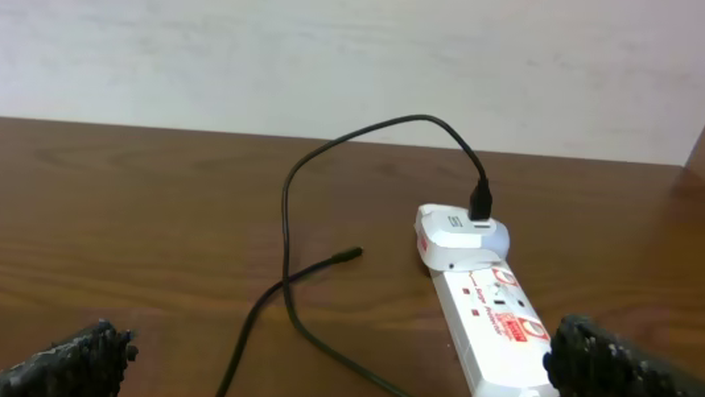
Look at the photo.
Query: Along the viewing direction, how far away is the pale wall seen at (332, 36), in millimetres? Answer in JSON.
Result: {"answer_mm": 552}
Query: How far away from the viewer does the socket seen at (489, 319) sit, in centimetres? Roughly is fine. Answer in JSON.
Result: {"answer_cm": 31}
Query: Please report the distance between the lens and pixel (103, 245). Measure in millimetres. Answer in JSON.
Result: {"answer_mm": 373}
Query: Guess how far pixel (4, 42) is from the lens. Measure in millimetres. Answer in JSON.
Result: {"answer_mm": 525}
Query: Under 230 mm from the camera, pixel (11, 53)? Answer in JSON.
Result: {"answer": false}
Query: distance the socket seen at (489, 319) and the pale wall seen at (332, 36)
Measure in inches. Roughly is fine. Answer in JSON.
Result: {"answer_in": 16}
